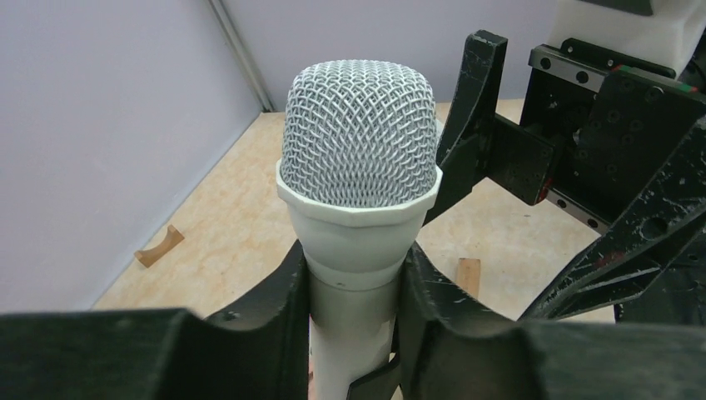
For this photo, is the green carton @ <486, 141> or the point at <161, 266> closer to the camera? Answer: This image doesn't seem to have a green carton in it.
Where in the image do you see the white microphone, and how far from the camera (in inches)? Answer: <360, 167>, 3 inches
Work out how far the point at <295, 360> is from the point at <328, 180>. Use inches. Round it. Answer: Looks like 2 inches.
